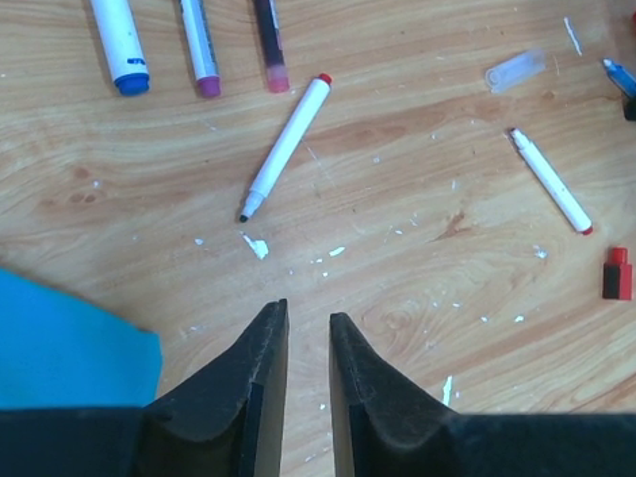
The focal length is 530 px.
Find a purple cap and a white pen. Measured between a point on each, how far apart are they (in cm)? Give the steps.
Purple cap: at (209, 85), depth ~ 24.1 cm
White pen: at (310, 104), depth ~ 26.0 cm
Gap across the image ~ 4.7 cm
Depth gap = 26.0 - 24.1 = 1.9 cm
Distance = sqrt(gap across the image**2 + depth gap**2) = sqrt(4.7**2 + 1.9**2) = 5.1 cm
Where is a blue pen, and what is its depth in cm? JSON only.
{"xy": [623, 79], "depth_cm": 34.8}
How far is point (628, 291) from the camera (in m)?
0.331
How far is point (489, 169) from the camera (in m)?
0.309
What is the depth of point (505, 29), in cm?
31.8
